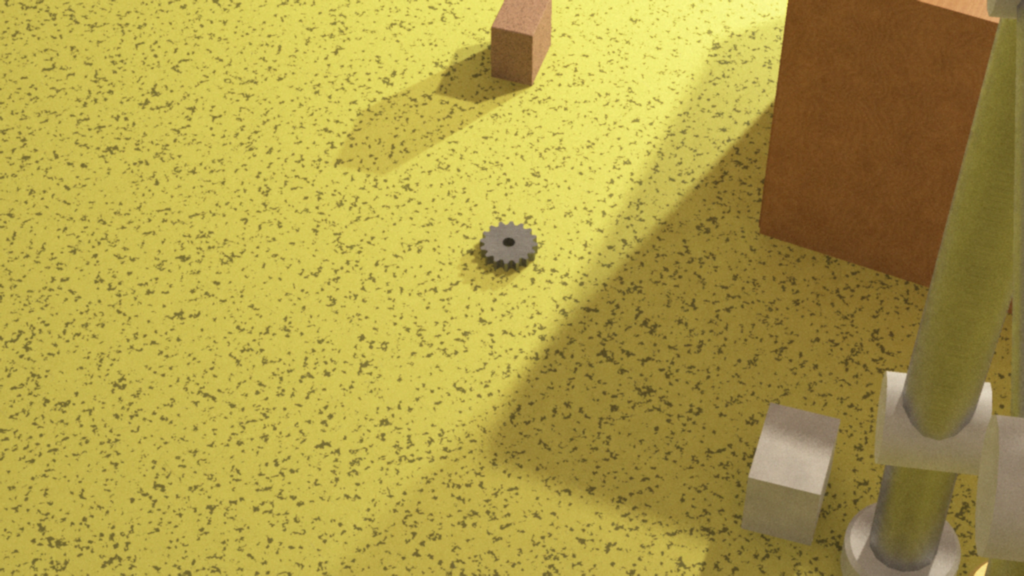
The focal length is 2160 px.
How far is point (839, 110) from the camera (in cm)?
178.7
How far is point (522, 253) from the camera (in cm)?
190.0
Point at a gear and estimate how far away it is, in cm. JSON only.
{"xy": [512, 254], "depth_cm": 189.9}
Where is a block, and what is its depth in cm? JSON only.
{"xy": [790, 474], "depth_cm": 166.9}
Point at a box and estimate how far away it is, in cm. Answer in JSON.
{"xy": [521, 39], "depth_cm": 201.7}
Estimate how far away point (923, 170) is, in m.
1.794
